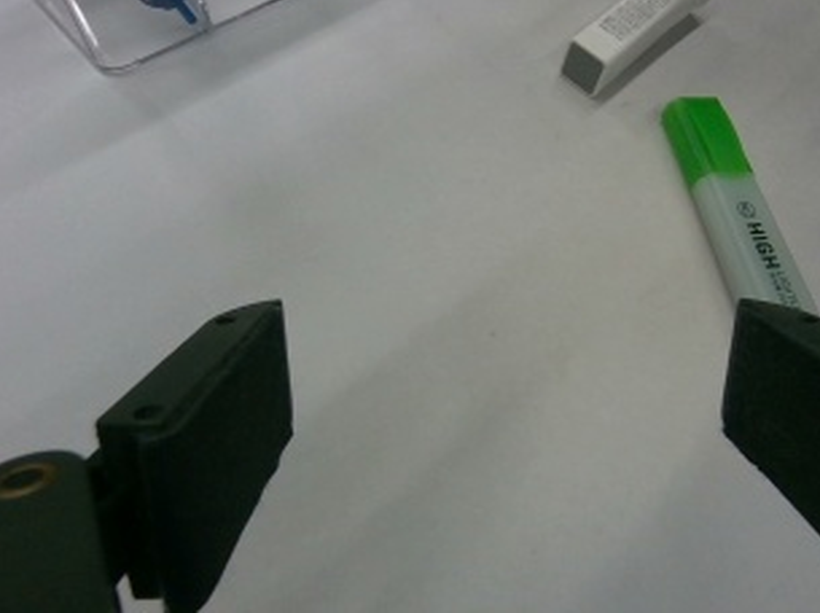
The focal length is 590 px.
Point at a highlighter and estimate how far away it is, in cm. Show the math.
Position in the image: (735, 211)
Edge pixels: (703, 224), (764, 196)
Span in pixels = sqrt((764 - 703)**2 + (224 - 196)**2) = 67 px
True span ~ 2.5 cm
Depth = focal length * true span / span in pixels = 590 * 2.5 / 67 = 22.0 cm
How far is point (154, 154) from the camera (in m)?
0.203
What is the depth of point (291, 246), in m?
0.195
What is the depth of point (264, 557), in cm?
15.3
